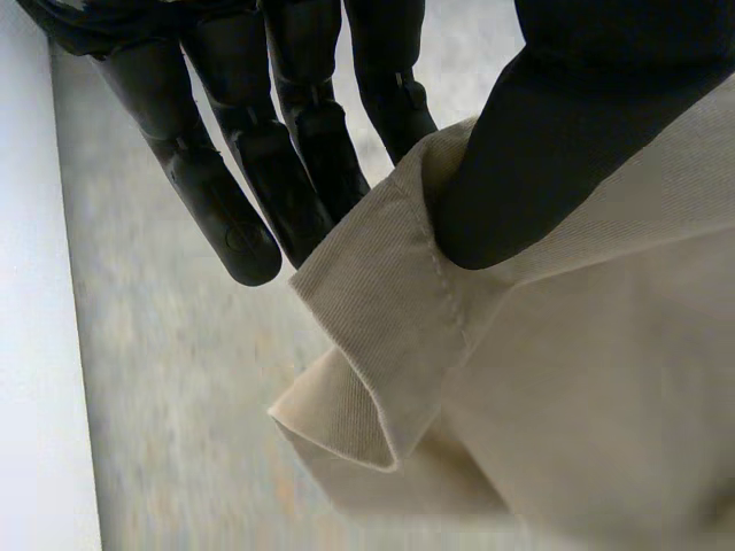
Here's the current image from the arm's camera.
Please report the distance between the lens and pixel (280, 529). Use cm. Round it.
49 cm

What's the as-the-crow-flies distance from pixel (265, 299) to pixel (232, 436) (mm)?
185 mm

